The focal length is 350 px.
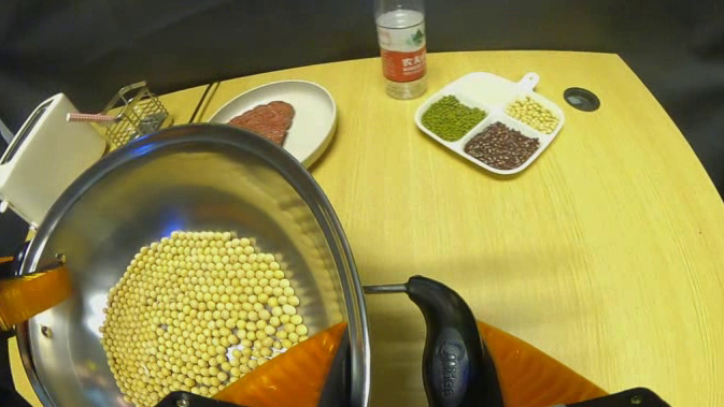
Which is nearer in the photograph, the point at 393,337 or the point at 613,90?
the point at 393,337

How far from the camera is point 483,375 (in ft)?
0.313

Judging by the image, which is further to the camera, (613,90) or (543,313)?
(613,90)

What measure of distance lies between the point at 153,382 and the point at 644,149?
560mm

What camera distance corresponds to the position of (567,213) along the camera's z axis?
30.7 centimetres

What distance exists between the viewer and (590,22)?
15.97 inches

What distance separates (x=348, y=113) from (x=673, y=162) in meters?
0.453

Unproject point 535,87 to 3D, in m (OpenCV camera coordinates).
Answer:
(0.246, -0.189, 0.425)

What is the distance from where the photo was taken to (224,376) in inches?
6.51

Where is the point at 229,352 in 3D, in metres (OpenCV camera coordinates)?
(-0.080, 0.100, 0.176)

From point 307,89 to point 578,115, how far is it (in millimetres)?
386

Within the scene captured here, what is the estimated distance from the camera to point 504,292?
0.279 meters

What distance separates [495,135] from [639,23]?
40.8 cm

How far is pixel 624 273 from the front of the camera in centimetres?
25.4

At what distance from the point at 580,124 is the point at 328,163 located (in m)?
0.330

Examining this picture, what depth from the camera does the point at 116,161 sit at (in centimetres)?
20.0

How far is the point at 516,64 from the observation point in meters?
0.465

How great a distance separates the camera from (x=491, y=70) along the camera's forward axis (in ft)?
1.530

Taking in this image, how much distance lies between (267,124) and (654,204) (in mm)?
496

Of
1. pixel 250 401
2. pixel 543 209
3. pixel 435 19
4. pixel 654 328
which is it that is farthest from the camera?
pixel 435 19

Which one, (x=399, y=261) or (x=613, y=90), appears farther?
(x=613, y=90)

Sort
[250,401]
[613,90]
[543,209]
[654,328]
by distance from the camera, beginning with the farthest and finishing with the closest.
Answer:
1. [613,90]
2. [543,209]
3. [654,328]
4. [250,401]

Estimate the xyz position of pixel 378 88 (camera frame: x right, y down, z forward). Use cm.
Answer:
(2.1, -19.4, 48.7)
